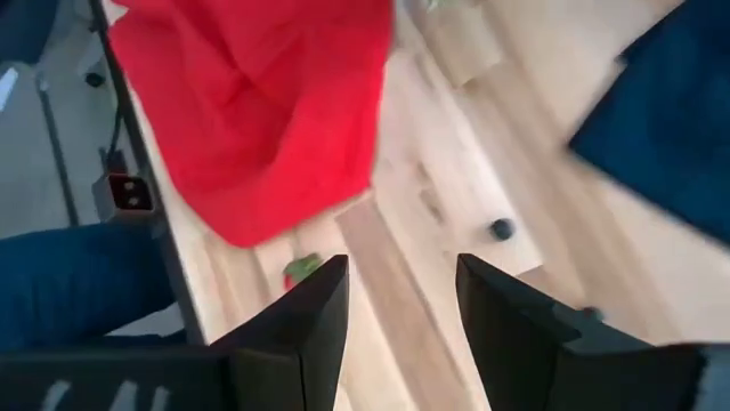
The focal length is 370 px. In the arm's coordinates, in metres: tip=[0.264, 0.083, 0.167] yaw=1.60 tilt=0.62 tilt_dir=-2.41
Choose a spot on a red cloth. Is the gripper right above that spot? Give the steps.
Red cloth: at (254, 72)
Spot straight below the gripper: (489, 254)
Offset right in the image: about -0.198 m
Offset up in the image: about 0.164 m
Image right, in the arm's axes = (cos(yaw), sin(yaw)) = (cos(1.60), sin(1.60)) = (-0.029, 1.000)
Image up, in the arm's axes = (-sin(yaw), cos(yaw)) = (-1.000, -0.029)
Move = offset right * image right + offset up * image up = -0.198 * (-0.029, 1.000) + 0.164 * (-1.000, -0.029) = (-0.158, -0.203) m
Goal = tip + move = (0.264, 0.083) + (-0.158, -0.203) = (0.106, -0.120) m
Length of the move = sqrt((-0.158)^2 + (-0.203)^2) = 0.257 m
Lined up (within 0.02 m)? 0.257 >= 0.02, so no
